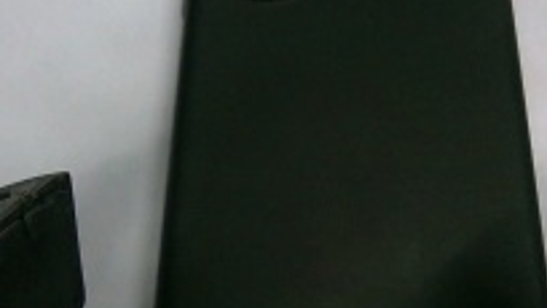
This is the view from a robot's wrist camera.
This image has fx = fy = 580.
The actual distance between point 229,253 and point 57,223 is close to 4.0 centimeters.
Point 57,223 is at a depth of 8.1 centimeters.
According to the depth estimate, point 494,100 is 12.6 centimeters from the camera.
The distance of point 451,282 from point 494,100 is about 4.2 centimeters.
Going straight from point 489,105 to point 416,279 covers 4.3 centimeters.
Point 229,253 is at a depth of 11.3 centimeters.
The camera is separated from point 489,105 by 12.6 centimeters.
